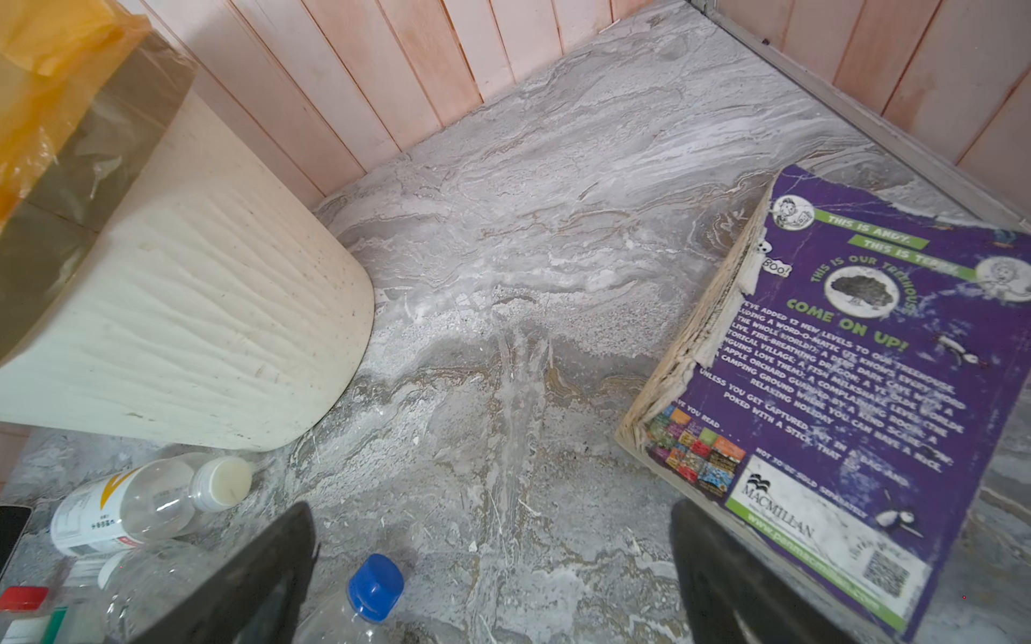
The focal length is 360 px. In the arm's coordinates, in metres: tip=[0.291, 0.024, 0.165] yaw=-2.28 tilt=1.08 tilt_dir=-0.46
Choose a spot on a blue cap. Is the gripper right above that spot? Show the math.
Blue cap: at (377, 582)
Spot straight below the gripper: (594, 537)
Error right in the picture ~ -0.125 m
Error up in the picture ~ -0.020 m
Picture right, in the arm's axes = (cos(yaw), sin(yaw)) = (cos(-2.28), sin(-2.28)) = (-0.651, -0.759)
Picture up, in the arm's axes = (-sin(yaw), cos(yaw)) = (0.759, -0.651)
Move = error right * picture right + error up * picture up = -0.125 * (-0.651, -0.759) + (-0.020) * (0.759, -0.651) = (0.066, 0.108) m
Target = tip + move = (0.291, 0.024) + (0.066, 0.108) = (0.357, 0.132) m
Distance to move = sqrt(0.066**2 + 0.108**2) = 0.127 m
Lined up (within 0.02 m)? 0.127 >= 0.02, so no
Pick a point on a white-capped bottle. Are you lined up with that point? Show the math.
White-capped bottle: at (148, 504)
Spot straight below the gripper: (594, 537)
Error right in the picture ~ -0.357 m
Error up in the picture ~ 0.029 m
Picture right, in the arm's axes = (cos(yaw), sin(yaw)) = (cos(-2.28), sin(-2.28)) = (-0.651, -0.759)
Picture up, in the arm's axes = (-sin(yaw), cos(yaw)) = (0.759, -0.651)
Move = error right * picture right + error up * picture up = -0.357 * (-0.651, -0.759) + 0.029 * (0.759, -0.651) = (0.254, 0.252) m
Target = tip + move = (0.291, 0.024) + (0.254, 0.252) = (0.545, 0.276) m
Distance to move = sqrt(0.254**2 + 0.252**2) = 0.358 m
Lined up (within 0.02 m)? 0.358 >= 0.02, so no
